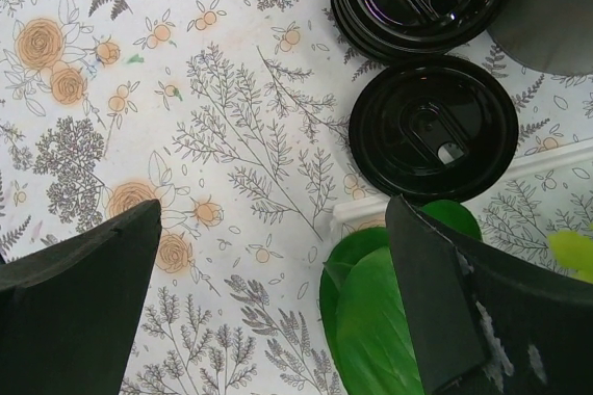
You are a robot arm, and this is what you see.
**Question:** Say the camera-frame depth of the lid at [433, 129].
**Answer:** 24cm

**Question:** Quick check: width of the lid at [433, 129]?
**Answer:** 9cm

